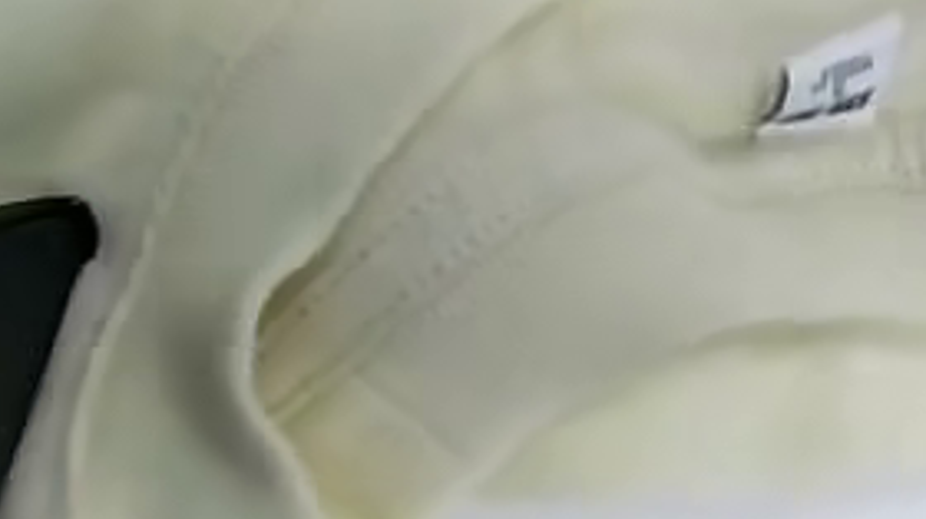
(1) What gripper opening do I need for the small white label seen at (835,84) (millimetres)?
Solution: 10 millimetres
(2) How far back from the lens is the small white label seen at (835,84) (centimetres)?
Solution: 11.8 centimetres
